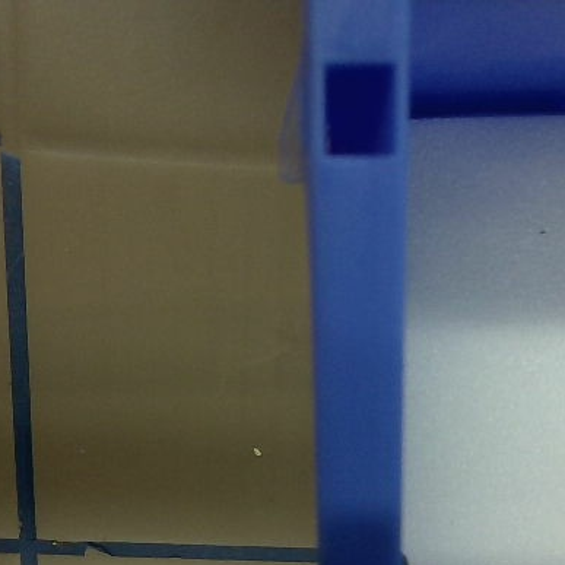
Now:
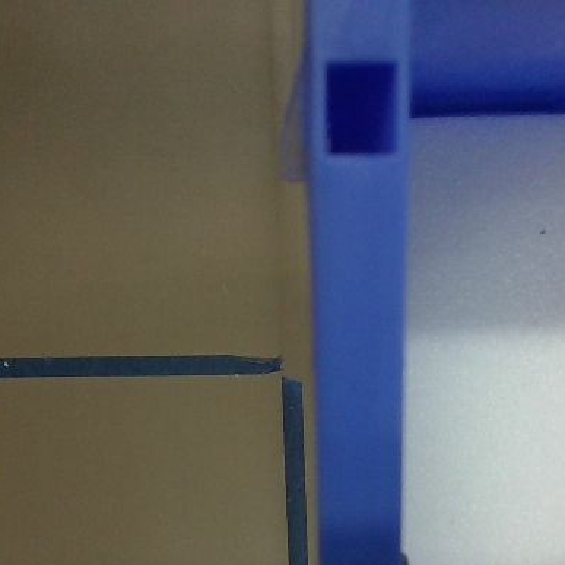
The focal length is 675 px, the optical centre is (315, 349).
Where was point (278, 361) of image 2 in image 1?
out of view
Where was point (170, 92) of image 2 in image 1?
out of view
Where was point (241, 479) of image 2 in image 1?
out of view
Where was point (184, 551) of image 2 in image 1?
out of view
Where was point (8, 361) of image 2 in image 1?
out of view
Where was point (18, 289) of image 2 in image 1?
out of view
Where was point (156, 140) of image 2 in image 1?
out of view
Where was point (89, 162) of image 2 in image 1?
out of view
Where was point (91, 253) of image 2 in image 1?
out of view
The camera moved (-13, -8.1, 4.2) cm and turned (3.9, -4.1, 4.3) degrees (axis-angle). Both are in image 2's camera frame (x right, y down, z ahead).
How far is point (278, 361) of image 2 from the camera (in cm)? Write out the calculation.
In image 1: out of view, so can't triangulate
Estimated depth ≈ 33.4 cm
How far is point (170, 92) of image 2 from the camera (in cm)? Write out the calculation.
In image 1: out of view, so can't triangulate
Estimated depth ≈ 31.3 cm
